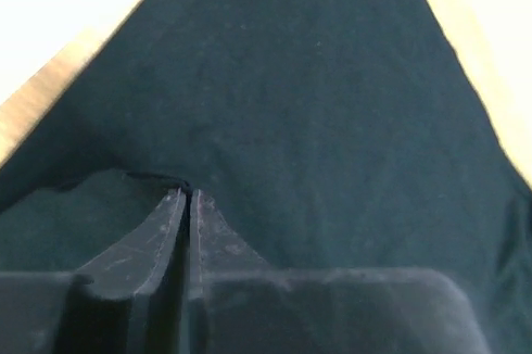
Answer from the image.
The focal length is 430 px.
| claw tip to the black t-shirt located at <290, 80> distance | 6 inches |
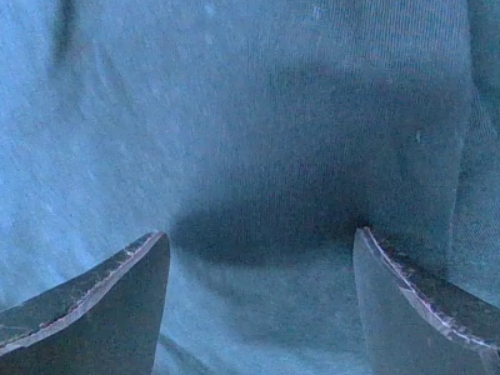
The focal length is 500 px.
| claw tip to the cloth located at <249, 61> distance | 2 inches |
